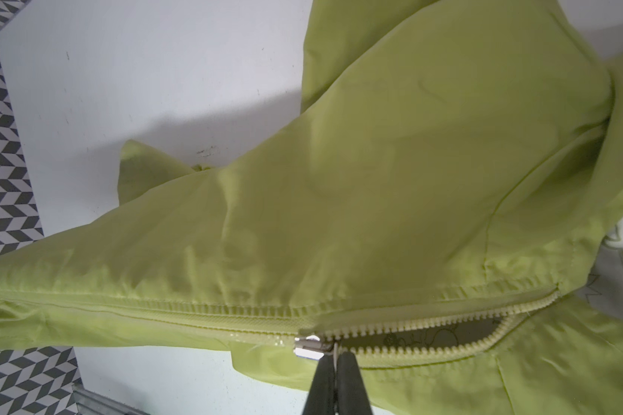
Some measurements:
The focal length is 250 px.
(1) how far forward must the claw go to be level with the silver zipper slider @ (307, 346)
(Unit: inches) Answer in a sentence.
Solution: The silver zipper slider @ (307, 346) lies ahead of the gripper tips, along the gripper axis, by 0.8in.
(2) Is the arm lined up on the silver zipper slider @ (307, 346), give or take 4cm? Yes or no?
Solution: yes
